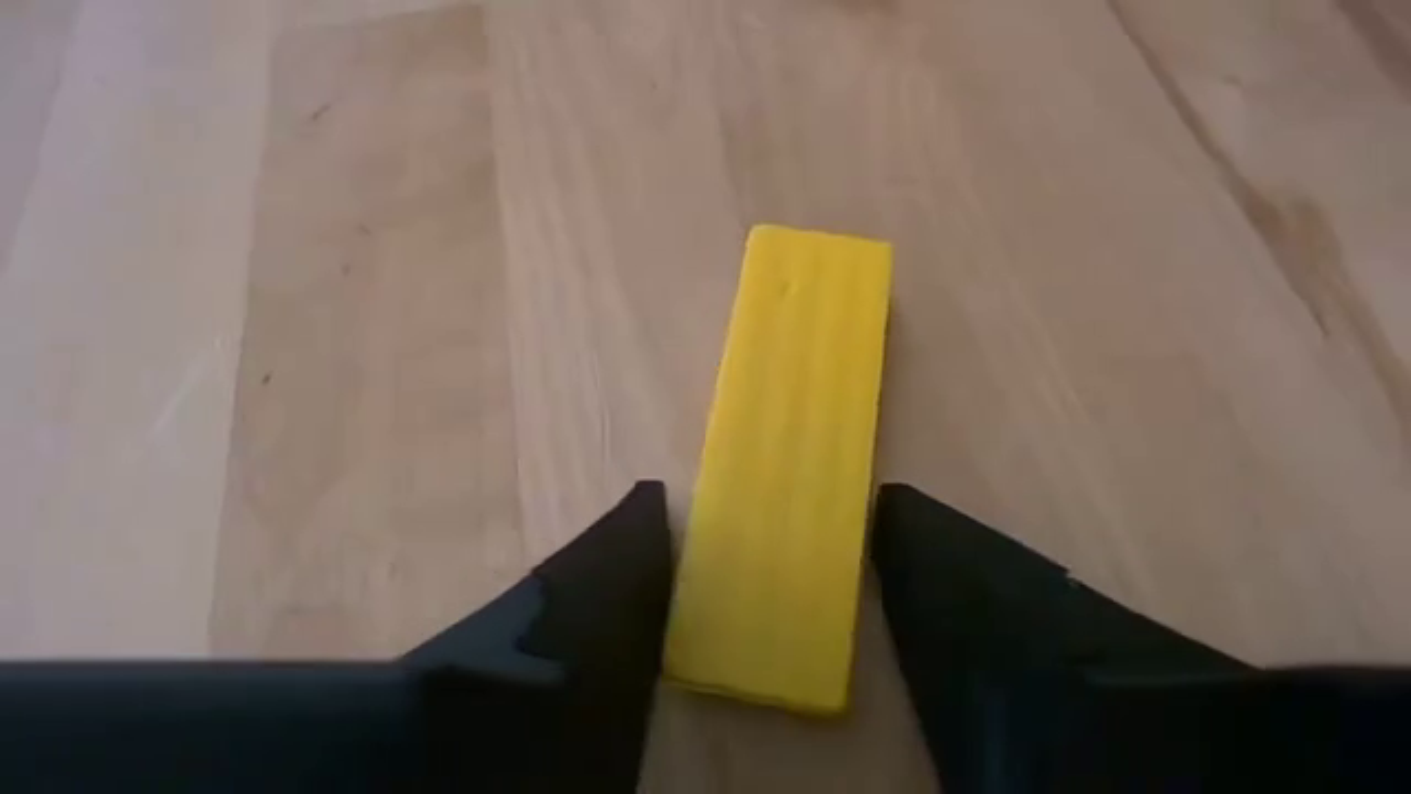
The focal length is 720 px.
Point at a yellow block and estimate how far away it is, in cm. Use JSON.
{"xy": [761, 625], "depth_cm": 8.7}
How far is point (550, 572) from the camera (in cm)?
7.6
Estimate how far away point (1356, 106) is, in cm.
13.5
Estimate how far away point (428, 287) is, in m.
0.124
